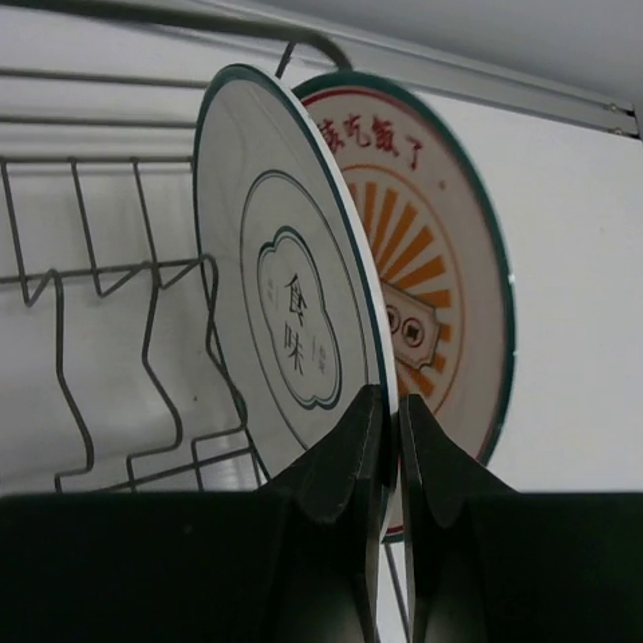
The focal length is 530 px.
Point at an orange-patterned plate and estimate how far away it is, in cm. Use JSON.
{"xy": [415, 186], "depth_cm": 20.1}
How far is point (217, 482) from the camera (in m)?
0.292
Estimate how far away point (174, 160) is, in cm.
31.5
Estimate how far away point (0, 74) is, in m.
0.280
